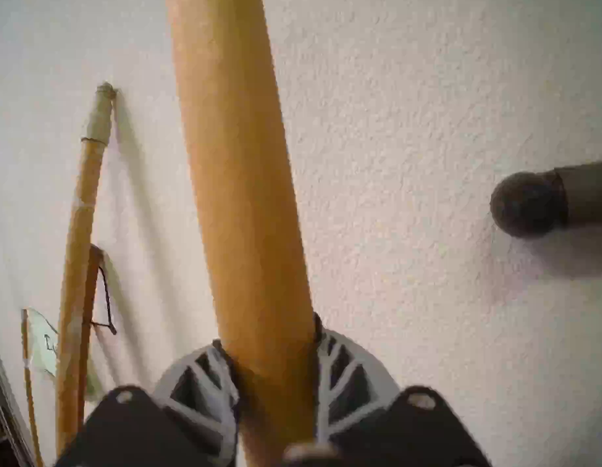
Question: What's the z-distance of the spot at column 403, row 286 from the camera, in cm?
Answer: Close to 24.1 cm.

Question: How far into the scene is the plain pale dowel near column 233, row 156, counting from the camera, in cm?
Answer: The plain pale dowel near column 233, row 156 sits about 9.1 cm away.

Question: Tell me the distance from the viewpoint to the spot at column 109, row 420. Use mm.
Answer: About 63 mm.

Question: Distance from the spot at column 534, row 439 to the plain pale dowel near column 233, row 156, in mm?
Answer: The distance is about 297 mm.

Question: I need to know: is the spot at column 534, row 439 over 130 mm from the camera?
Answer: yes

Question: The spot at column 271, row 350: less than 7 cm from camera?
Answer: no

